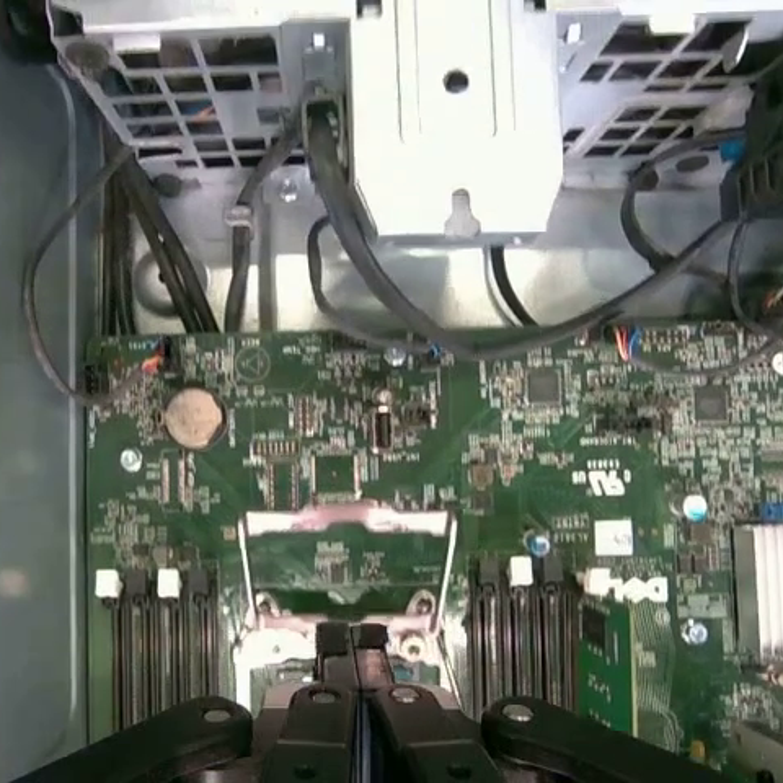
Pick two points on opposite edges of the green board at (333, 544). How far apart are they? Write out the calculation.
Physical size ≈ 22.5 cm
Edge pixels: (87, 539), (729, 553)
Apparent size = sqrt((729 - 87)^2 + (553 - 539)^2) = 642 px
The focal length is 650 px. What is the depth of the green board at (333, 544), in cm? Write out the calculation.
Depth = focal length * physical size / apparent size = 650 * 22.5 / 642 = 22.8 cm
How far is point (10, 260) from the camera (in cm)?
18.4
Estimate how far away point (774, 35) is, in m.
0.16
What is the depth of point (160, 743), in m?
0.09
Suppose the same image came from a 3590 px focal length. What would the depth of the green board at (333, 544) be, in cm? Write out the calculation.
Depth = focal length * physical size / apparent size = 3590 * 22.5 / 642 = 125.8 cm
